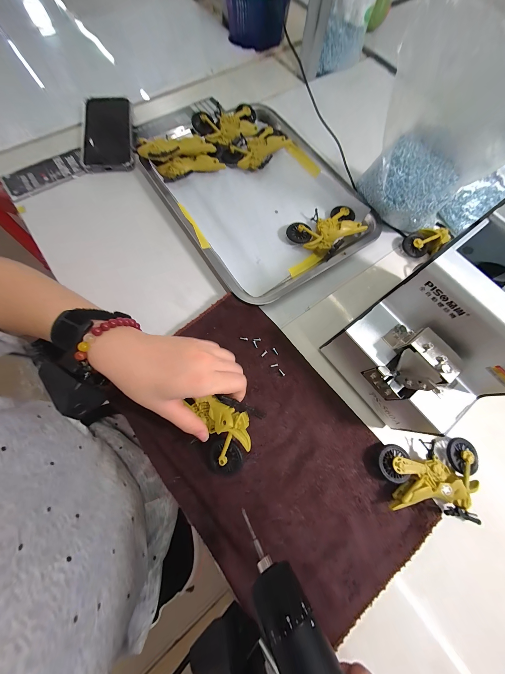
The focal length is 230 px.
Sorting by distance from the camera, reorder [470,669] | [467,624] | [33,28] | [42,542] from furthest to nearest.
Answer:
1. [33,28]
2. [467,624]
3. [470,669]
4. [42,542]

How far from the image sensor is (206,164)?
36.2 centimetres

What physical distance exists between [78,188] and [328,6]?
535 mm

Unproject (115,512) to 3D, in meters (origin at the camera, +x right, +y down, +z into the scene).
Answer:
(-0.165, 0.211, 0.271)

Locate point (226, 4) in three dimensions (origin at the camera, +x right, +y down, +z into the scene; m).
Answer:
(-0.055, -0.712, 0.482)

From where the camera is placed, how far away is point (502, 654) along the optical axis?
8.73 inches

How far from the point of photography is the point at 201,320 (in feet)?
0.962

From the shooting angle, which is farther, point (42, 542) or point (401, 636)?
point (401, 636)

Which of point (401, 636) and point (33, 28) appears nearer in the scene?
point (401, 636)

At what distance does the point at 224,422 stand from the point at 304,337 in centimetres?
15.3

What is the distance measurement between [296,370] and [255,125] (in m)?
0.434

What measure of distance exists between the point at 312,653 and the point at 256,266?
357 mm

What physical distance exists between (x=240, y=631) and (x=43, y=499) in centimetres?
20.5

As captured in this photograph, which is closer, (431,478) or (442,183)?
(431,478)

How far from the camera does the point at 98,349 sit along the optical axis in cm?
19.3

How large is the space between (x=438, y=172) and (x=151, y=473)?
0.587m

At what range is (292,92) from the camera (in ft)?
1.530

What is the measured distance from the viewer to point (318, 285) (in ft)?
1.070

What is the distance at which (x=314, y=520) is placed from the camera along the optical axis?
0.234m

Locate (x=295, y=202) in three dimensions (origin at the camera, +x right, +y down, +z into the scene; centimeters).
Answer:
(7.2, -22.3, 37.2)

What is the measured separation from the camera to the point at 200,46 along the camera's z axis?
0.559 meters

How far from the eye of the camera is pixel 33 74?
60.34 inches

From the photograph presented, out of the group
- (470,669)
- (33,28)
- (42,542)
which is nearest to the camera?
(42,542)
